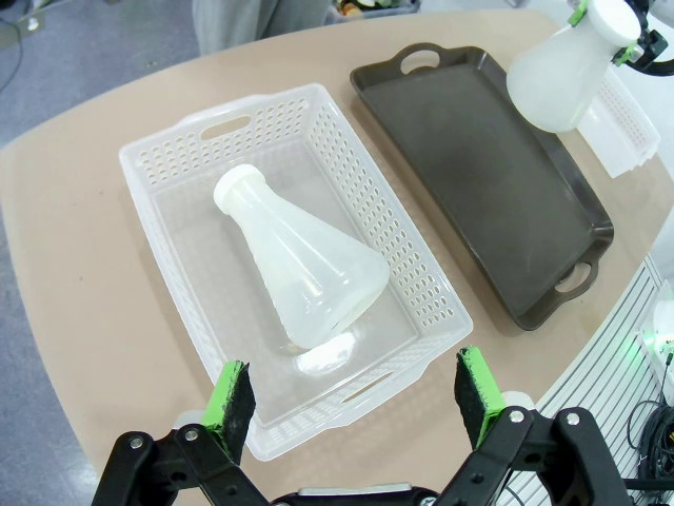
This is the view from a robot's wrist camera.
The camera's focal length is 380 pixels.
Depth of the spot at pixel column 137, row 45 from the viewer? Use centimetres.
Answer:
144.1 centimetres
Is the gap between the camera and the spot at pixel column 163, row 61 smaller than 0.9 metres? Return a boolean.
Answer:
False
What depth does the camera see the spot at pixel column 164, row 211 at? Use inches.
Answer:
14.3 inches
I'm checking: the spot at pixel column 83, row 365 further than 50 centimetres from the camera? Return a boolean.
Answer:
False
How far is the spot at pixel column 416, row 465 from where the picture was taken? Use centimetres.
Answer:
34.3 centimetres
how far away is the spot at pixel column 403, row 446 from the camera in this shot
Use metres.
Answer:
0.347 metres
